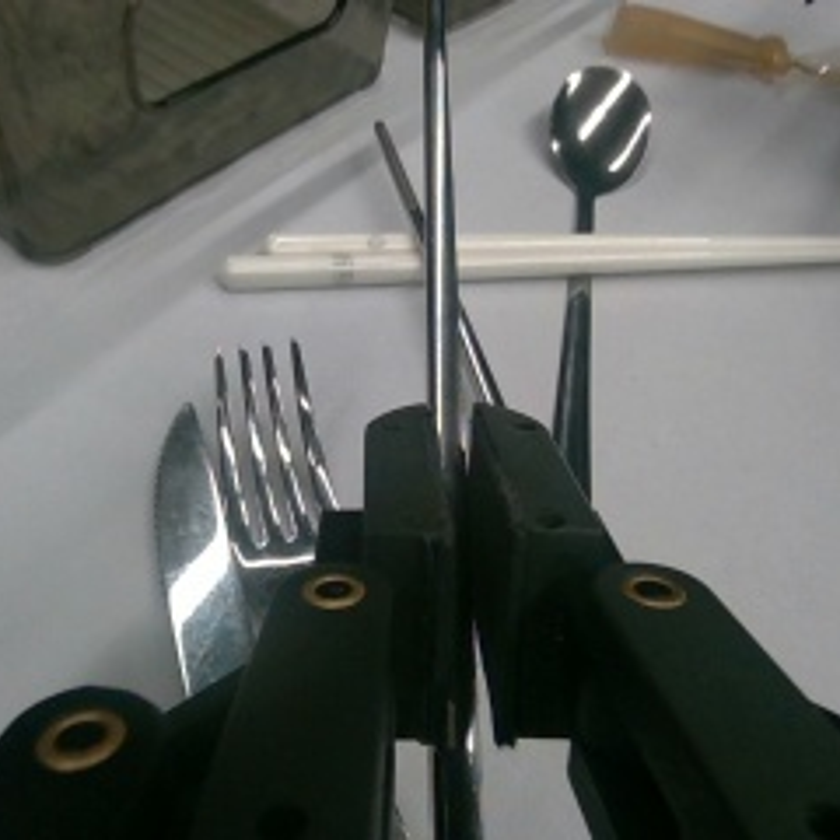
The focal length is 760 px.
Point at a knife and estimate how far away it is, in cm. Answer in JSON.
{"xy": [204, 586], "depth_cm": 15.1}
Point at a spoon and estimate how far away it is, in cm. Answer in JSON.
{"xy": [600, 110], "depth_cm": 25.5}
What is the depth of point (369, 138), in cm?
25.4
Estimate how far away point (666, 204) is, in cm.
26.0
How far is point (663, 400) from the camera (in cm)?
20.7
